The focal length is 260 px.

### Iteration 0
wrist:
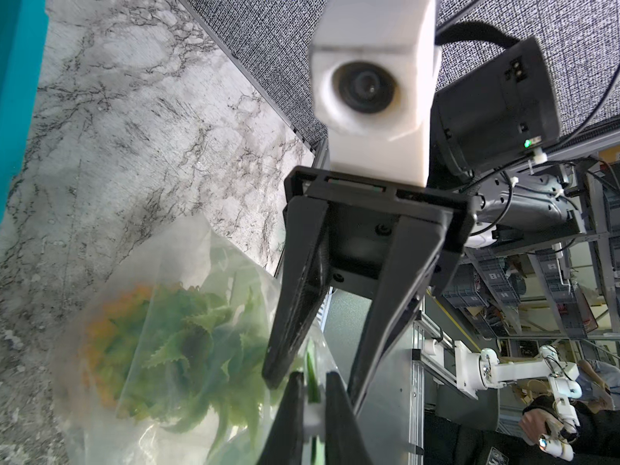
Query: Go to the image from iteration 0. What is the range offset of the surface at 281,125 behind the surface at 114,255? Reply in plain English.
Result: Just about 263mm.

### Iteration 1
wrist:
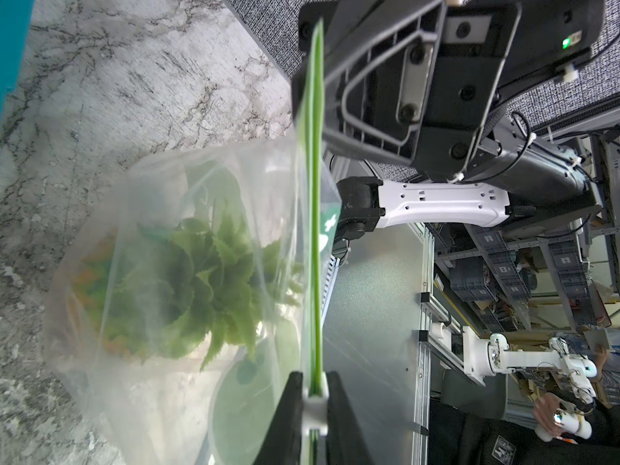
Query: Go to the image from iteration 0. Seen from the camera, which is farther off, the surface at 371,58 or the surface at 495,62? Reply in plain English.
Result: The surface at 495,62, it's more distant.
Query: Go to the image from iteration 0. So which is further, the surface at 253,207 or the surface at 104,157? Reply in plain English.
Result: The surface at 253,207 is further away.

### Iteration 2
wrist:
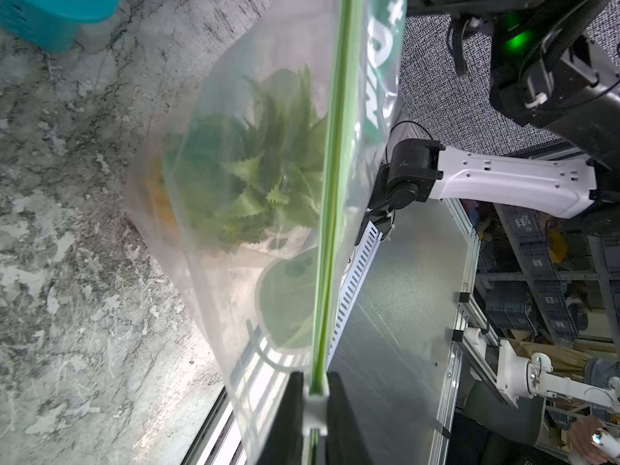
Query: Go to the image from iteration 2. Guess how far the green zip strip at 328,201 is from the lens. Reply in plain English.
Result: 64mm.
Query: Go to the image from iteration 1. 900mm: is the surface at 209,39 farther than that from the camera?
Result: Nope
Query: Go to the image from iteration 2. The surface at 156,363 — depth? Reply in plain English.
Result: I'd estimate 262mm.
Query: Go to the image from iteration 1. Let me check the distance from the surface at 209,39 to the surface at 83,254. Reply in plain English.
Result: Looks like 357mm.
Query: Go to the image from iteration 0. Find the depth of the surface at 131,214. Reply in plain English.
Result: It's roughly 318mm from the lens.
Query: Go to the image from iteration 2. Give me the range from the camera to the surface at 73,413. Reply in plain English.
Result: Roughly 219mm from the viewpoint.
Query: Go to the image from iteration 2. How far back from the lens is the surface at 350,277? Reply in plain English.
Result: 457mm or so.
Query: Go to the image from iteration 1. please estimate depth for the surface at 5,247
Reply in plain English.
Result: 226mm, roughly.
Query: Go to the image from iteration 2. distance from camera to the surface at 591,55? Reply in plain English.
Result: It's roughly 219mm from the lens.
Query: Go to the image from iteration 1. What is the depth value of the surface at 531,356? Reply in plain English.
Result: The surface at 531,356 sits about 828mm away.
